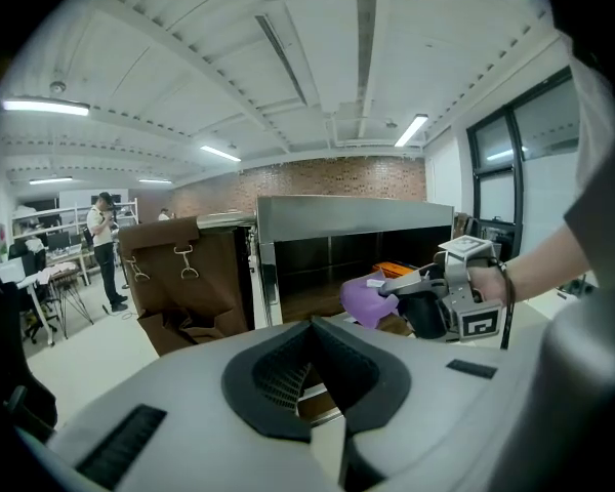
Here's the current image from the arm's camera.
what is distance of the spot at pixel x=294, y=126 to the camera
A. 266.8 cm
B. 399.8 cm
A
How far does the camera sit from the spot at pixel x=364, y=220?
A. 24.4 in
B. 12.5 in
B
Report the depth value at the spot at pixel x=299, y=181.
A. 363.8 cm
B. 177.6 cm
A
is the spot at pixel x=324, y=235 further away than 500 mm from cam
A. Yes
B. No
B
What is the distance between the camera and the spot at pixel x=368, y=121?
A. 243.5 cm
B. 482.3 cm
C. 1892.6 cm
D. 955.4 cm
A
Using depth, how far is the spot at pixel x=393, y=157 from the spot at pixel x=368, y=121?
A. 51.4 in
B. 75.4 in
A
